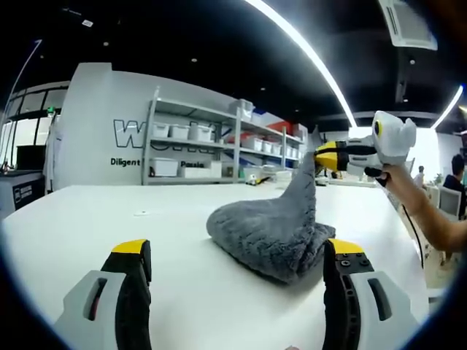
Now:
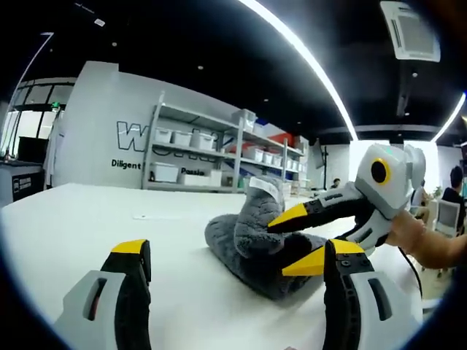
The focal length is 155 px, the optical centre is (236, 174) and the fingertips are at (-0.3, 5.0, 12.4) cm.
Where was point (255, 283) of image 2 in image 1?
[261, 269]
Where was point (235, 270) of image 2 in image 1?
[239, 258]
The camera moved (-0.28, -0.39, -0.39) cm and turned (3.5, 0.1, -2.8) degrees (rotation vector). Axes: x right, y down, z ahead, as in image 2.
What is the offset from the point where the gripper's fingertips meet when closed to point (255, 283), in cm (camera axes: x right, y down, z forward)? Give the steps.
In image 1: (261, 269)
Lens distortion: too large to triangulate
Estimated depth ≈ 14.8 cm
Right of the camera ≈ 2.2 cm
Down from the camera ≈ 12.8 cm
Offset = (right, down, depth) - fingertips = (2.2, 12.8, 14.8) - (-0.3, 5.0, 12.4) = (2.5, 7.8, 2.4) cm
Between the fingers? no
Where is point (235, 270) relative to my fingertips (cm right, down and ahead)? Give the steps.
In image 1: (239, 258)
Lens distortion: too large to triangulate
Estimated depth ≈ 17.8 cm
Right of the camera ≈ -0.1 cm
Down from the camera ≈ 12.8 cm
Offset = (right, down, depth) - fingertips = (-0.1, 12.8, 17.8) - (-0.3, 5.0, 12.4) = (0.2, 7.8, 5.4) cm
Between the fingers? no
